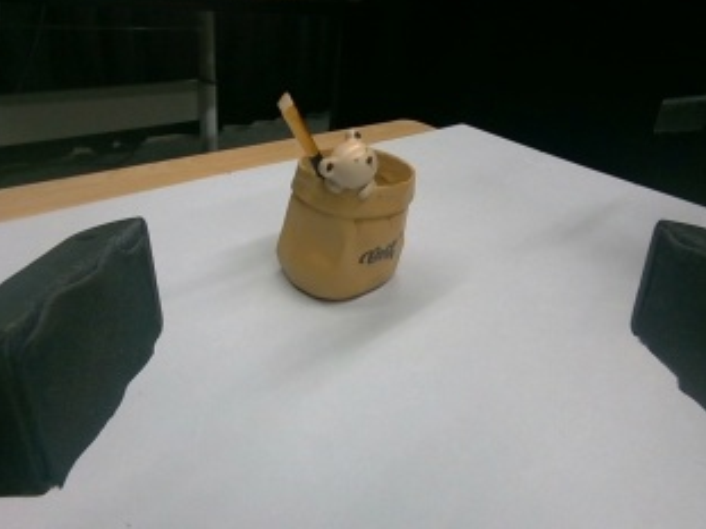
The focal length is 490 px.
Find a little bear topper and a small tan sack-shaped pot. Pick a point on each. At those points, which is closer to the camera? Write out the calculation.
Little bear topper: at (348, 160), depth ≈ 26.3 cm
Small tan sack-shaped pot: at (346, 239), depth ≈ 29.1 cm
Comparison: 26.3 < 29.1
Closer: little bear topper
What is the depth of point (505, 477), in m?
0.22
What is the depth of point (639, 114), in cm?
90.5
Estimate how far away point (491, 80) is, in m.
1.17
